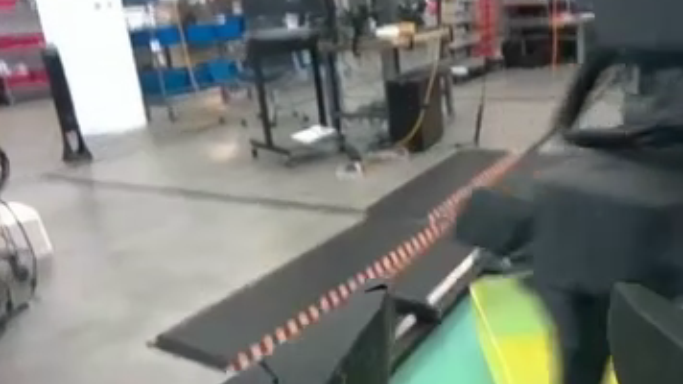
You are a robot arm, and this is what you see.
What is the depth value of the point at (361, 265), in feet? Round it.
About 10 feet

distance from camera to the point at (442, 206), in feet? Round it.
About 12 feet

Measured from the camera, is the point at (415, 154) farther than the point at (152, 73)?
No

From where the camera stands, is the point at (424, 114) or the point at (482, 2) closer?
The point at (424, 114)

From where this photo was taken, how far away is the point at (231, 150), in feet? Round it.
About 18 feet

